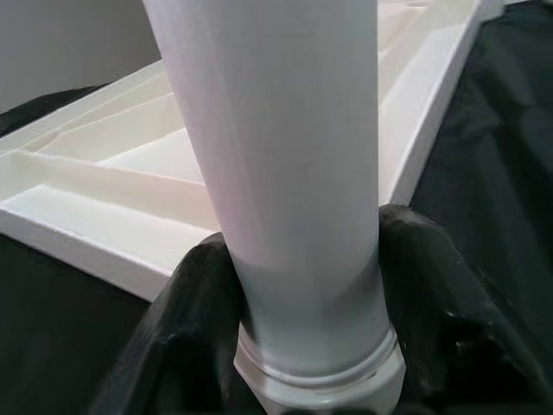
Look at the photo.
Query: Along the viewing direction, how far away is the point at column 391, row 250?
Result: 2.9 inches
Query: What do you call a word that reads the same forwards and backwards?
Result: A word that reads the same both ways is called a palindrome.
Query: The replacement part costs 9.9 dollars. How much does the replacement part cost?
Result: The replacement part costs 9.9 dollars.
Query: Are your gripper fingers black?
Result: Yes, they are black.
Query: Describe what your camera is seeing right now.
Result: A smooth white cylinder stands between two black gripper fingers, with a white ribbed frame-like piece behind it on a dark surface.
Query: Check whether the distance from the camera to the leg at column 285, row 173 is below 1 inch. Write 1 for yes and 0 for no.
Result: 0
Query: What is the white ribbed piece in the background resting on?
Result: A dark, fabric-like surface
